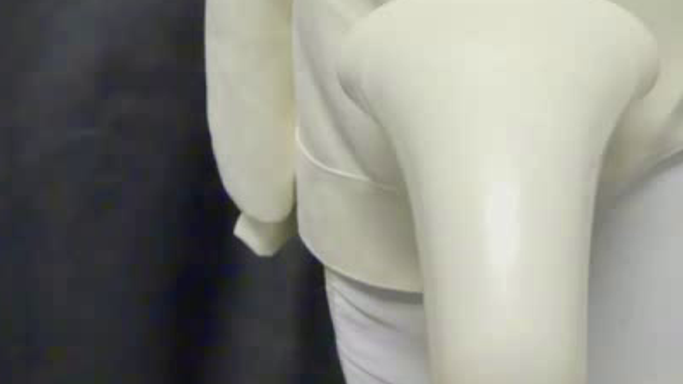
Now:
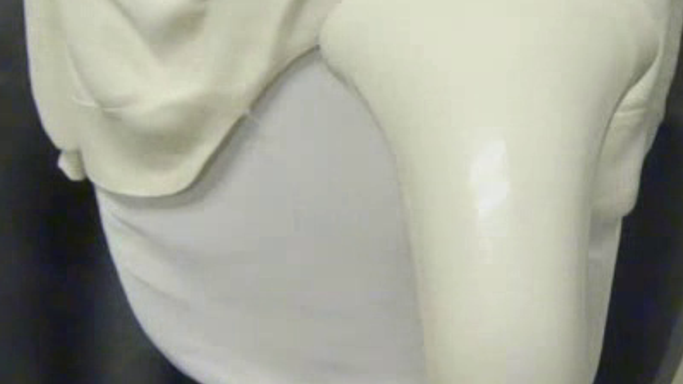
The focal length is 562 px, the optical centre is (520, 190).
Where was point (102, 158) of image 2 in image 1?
[353, 242]
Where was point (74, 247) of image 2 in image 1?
[199, 305]
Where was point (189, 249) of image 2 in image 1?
hidden
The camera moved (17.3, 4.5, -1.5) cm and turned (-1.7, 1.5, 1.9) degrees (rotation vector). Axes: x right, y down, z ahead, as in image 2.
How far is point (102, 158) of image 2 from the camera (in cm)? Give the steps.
Same point in image 1: (353, 242)
Lens distortion: too large to triangulate
Depth ≈ 28.0 cm
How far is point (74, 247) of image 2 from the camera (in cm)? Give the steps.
Same point in image 1: (199, 305)
Lens distortion: too large to triangulate
Depth ≈ 43.1 cm
